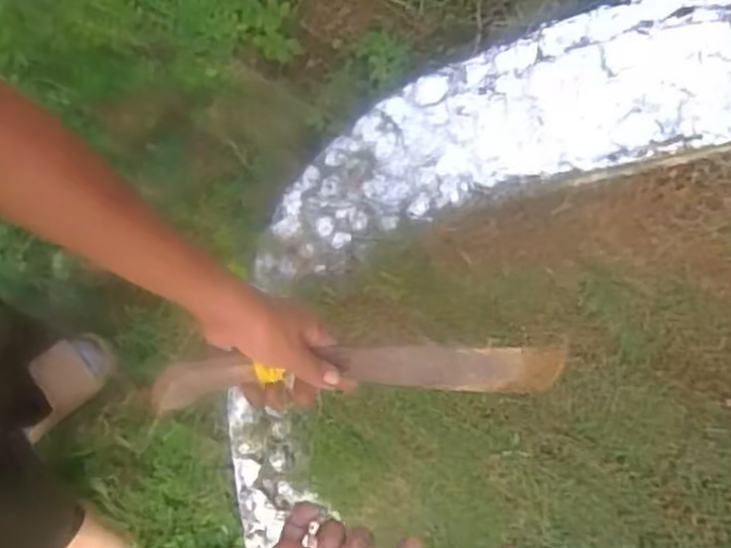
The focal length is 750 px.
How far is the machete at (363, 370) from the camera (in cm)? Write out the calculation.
Opposite edges: (153, 386), (566, 362)
True size ≈ 33.2 cm
Apparent size = √((566 − 153)² + (386 − 362)²) = 414 px
Depth = focal length × true size / apparent size = 750 × 33.2 / 414 = 60.1 cm
